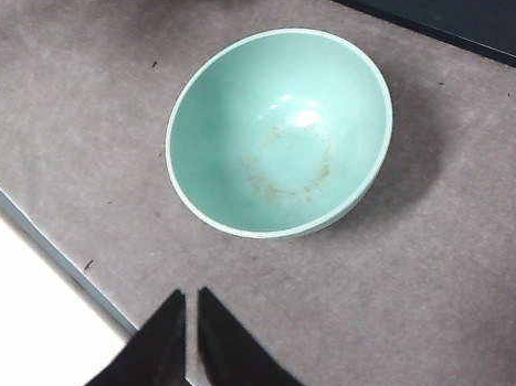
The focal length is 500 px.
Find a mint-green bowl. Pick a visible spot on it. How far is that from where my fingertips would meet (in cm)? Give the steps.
Where the fingertips would meet: at (192, 305), depth ≈ 12.3 cm
Mint-green bowl: at (280, 127), depth ≈ 31.5 cm
Ahead = object depth - fingertip depth = 31.5 - 12.3 = 19.2 cm
Right of the fingertips ≈ 5.7 cm
Down from the fingertips ≈ -6.7 cm
Total distance = √(ahead² + right² + down²) = √(19.2² + 5.7² + (-6.7)²) = 21.1 cm
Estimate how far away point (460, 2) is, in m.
0.296
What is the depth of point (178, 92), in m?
0.364
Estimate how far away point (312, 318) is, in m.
0.276
